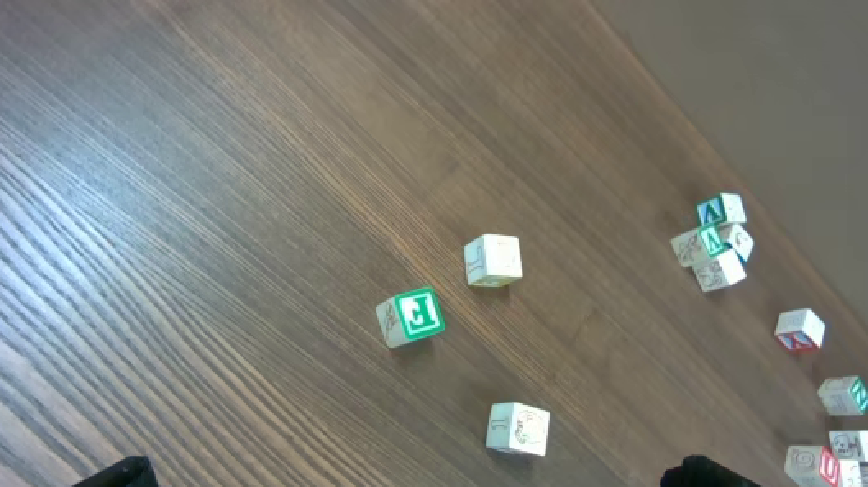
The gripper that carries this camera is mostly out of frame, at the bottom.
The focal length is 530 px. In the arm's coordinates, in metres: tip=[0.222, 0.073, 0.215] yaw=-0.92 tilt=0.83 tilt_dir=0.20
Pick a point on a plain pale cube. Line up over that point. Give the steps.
Plain pale cube: pixel (519, 423)
Going straight down, the gripper lands at: (239, 457)
Error right in the picture ~ 0.171 m
Error up in the picture ~ 0.021 m
Picture right, in the arm's axes = (cos(yaw), sin(yaw)) = (cos(-0.92), sin(-0.92)) = (0.606, -0.796)
Picture up, in the arm's axes = (-sin(yaw), cos(yaw)) = (0.796, 0.606)
Move = error right * picture right + error up * picture up = 0.171 * (0.606, -0.796) + 0.021 * (0.796, 0.606) = (0.120, -0.123) m
New position = tip + move = (0.222, 0.073) + (0.120, -0.123) = (0.342, -0.050) m
Distance to move = sqrt(0.120**2 + (-0.123)**2) = 0.172 m
Lined up already (within 0.02 m)? 0.172 >= 0.02, so no
